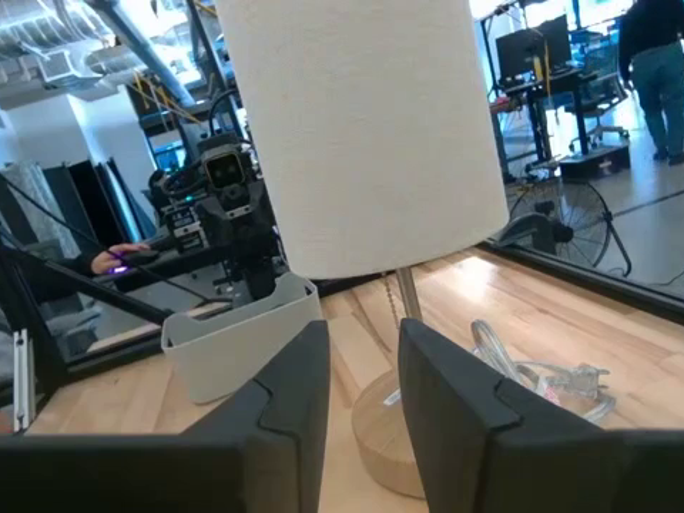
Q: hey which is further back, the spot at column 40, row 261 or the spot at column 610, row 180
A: the spot at column 610, row 180
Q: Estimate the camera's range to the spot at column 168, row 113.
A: 14.8 feet
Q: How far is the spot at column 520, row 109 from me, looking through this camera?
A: 12.6 feet
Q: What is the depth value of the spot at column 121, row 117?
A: 14.8 feet
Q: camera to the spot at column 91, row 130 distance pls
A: 14.3 feet
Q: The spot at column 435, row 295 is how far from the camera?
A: 2.2 feet
